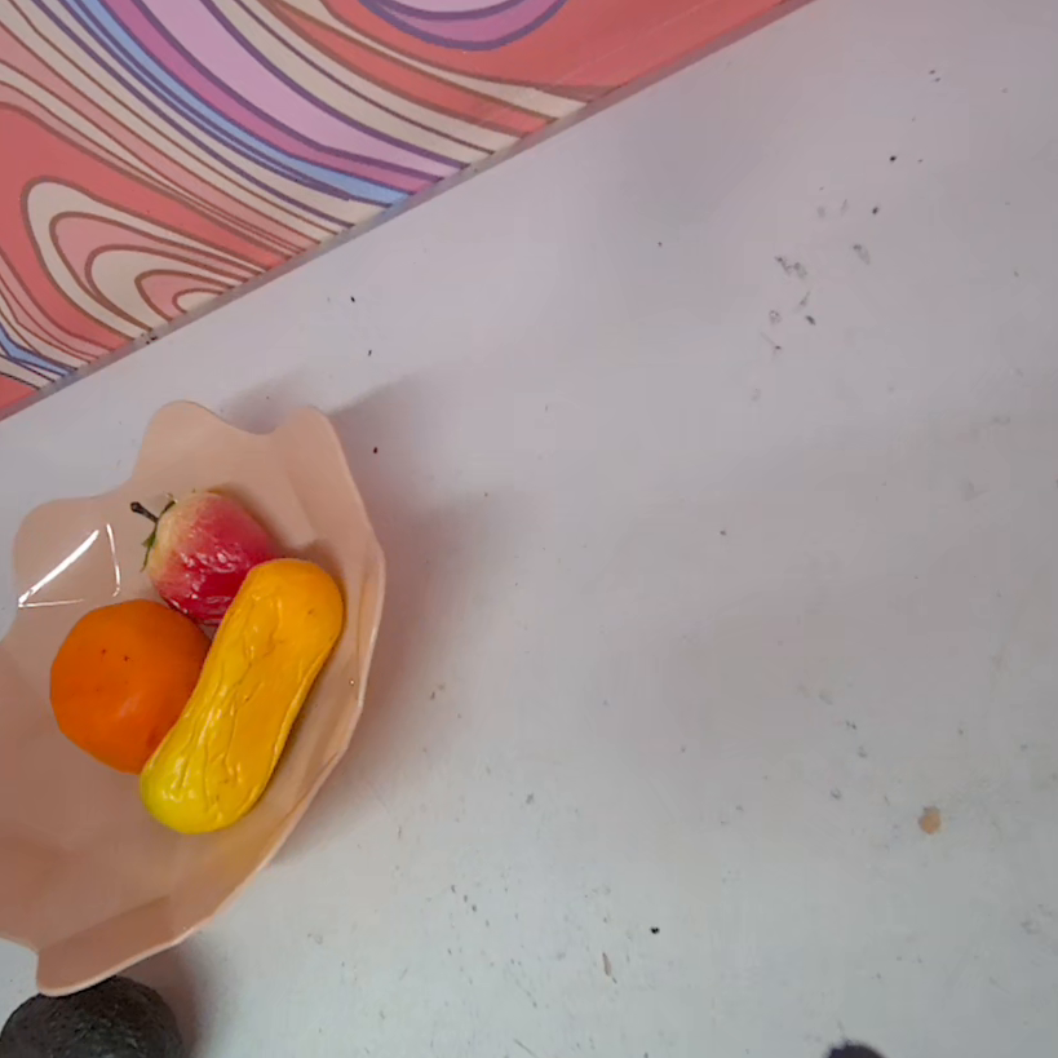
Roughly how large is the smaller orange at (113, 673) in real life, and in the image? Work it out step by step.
Real size: about 6.3 cm
Edge pixels: (62, 645), (182, 710)
Size in the image = sqrt((182 - 62)^2 + (710 - 645)^2) = 136 px
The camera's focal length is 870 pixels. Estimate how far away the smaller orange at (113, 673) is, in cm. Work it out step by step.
Distance from the camera = focal length * real size / size in the image = 870 * 6.3 / 136 = 40.3 cm
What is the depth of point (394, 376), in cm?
47.3
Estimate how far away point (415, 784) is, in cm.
36.0
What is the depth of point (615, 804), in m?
0.317
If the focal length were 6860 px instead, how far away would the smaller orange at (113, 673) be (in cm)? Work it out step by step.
Distance from the camera = focal length * real size / size in the image = 6860 * 6.3 / 136 = 317.8 cm
